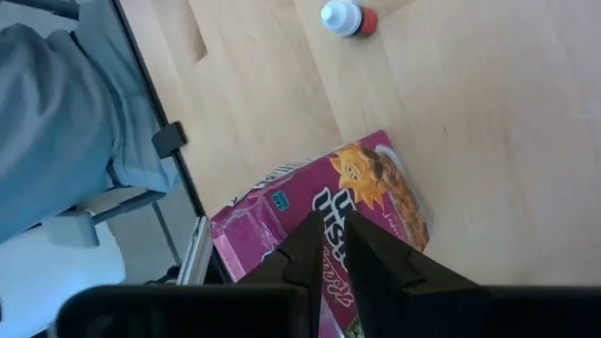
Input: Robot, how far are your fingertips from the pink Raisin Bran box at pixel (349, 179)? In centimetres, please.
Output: About 3.6 centimeters.
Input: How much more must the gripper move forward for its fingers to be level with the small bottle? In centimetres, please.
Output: About 7.3 centimeters.
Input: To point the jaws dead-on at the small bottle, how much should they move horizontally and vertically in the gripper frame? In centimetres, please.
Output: Right 1.3 centimeters, then up 7.3 centimeters.
